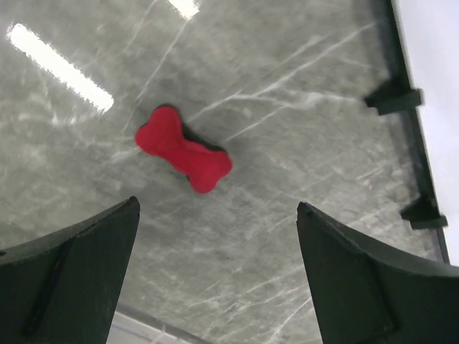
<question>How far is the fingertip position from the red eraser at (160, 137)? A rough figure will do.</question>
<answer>3 inches</answer>
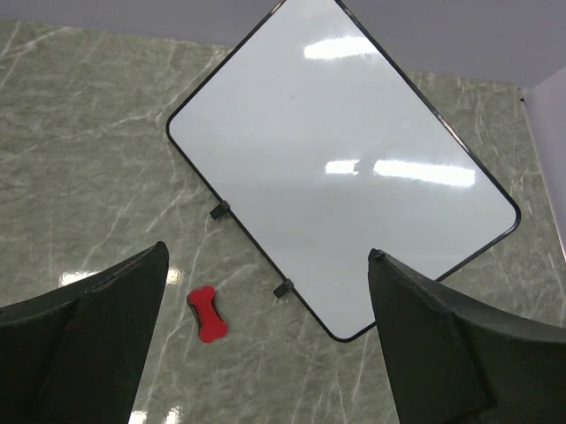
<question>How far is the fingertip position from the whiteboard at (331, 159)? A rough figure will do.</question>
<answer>13 inches</answer>
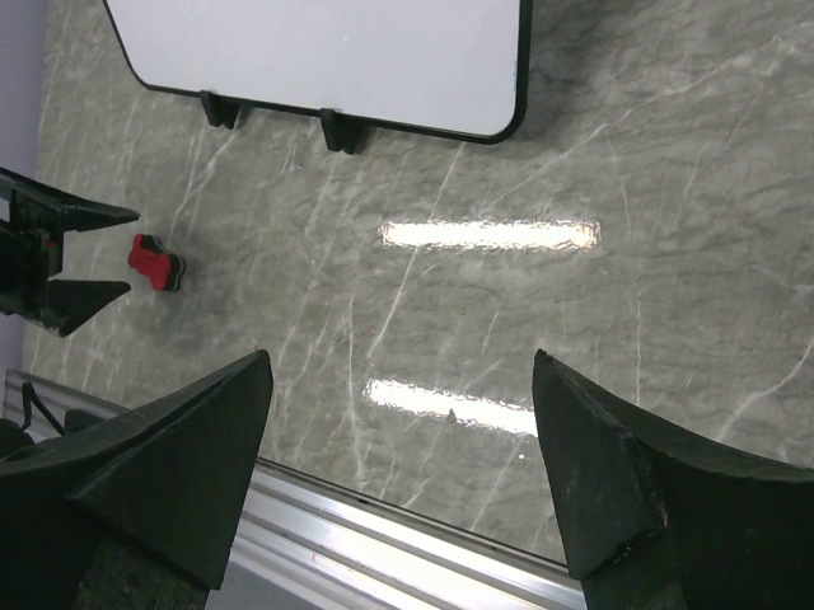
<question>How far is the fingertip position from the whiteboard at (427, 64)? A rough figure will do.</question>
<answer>9 inches</answer>
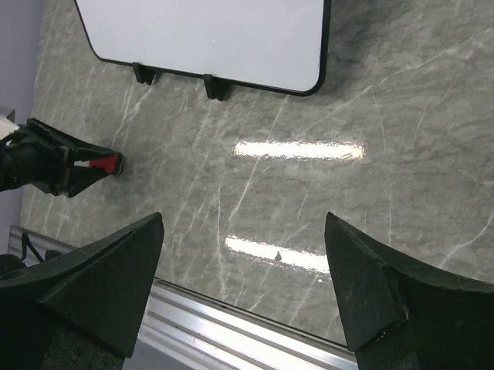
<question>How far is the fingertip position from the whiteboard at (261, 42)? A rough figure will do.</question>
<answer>9 inches</answer>
